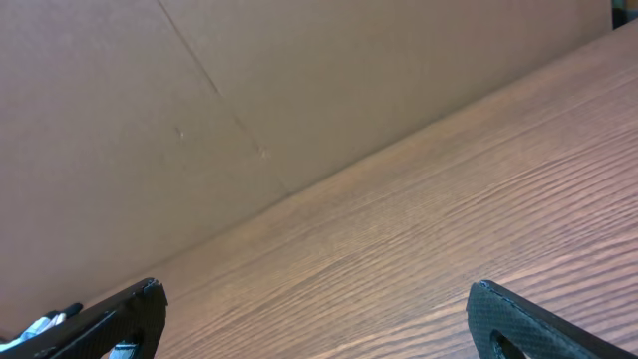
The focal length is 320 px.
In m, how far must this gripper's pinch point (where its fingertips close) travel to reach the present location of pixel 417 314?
0.233

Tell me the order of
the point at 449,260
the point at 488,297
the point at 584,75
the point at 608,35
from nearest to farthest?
1. the point at 488,297
2. the point at 449,260
3. the point at 584,75
4. the point at 608,35

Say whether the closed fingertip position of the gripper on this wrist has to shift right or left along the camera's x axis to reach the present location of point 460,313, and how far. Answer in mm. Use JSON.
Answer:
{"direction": "right", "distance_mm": 122}

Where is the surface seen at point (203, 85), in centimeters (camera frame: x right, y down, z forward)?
(-18.8, -15.5, 54.0)

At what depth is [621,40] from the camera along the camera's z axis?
50.8cm

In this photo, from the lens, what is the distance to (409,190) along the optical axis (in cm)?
46.0

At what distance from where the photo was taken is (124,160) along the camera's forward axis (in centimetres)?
59.2

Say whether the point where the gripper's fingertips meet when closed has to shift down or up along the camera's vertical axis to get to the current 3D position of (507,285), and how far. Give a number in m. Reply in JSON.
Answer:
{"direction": "down", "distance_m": 0.055}

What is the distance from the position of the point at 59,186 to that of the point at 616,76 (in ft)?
3.027

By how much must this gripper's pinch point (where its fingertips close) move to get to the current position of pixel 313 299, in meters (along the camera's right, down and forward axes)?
(-0.003, 0.106, 0.281)

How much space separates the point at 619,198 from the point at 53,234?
2.941 ft

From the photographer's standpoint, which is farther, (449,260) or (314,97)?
(314,97)

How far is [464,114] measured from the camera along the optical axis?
572 millimetres

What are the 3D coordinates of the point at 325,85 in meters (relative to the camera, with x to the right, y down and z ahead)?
(0.016, -0.161, 0.560)

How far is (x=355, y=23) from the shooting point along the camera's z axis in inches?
20.36

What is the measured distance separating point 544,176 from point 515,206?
0.180 feet

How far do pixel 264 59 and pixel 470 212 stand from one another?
38.6 centimetres

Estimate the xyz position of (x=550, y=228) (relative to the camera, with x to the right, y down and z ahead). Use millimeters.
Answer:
(214, 46, 292)

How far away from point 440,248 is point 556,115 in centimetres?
26.5

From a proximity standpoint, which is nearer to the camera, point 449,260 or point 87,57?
point 449,260

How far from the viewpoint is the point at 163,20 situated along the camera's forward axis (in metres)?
0.487

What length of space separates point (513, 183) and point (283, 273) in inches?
12.17

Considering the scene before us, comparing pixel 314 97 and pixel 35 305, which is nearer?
pixel 314 97

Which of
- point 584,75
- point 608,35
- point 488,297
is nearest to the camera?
point 488,297

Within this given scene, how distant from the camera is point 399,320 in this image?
29.5 cm

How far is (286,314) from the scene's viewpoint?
37.7 cm

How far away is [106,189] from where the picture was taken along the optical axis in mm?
619
